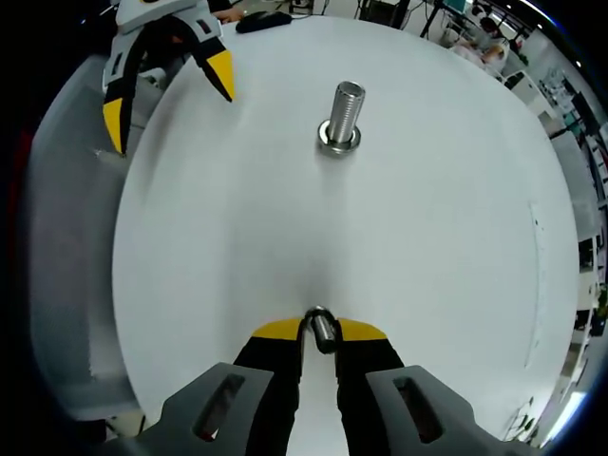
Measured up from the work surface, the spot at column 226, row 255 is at 0 mm.
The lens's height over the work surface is 146 mm.
